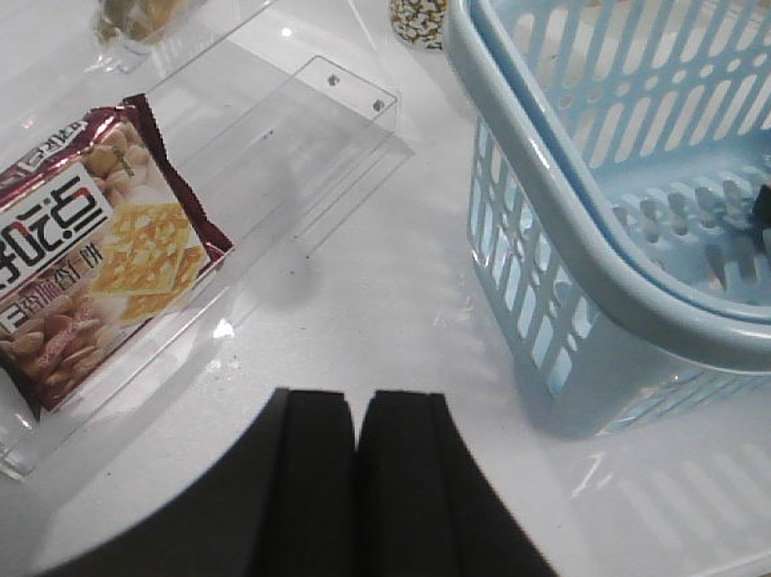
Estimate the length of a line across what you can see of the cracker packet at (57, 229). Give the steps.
Physical span: about 11.1 cm
Opposite edges: (13, 165), (131, 336)
Span in the image = sqrt((131 - 13)^2 + (336 - 165)^2) = 208 px
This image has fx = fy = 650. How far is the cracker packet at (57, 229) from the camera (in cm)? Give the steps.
Depth = focal length * physical span / span in the image = 650 * 11.1 / 208 = 34.7 cm
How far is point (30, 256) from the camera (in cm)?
31.8
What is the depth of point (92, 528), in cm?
34.8
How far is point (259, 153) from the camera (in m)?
0.49
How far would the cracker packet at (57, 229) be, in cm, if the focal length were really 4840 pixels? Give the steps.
Depth = focal length * physical span / span in the image = 4840 * 11.1 / 208 = 258.3 cm
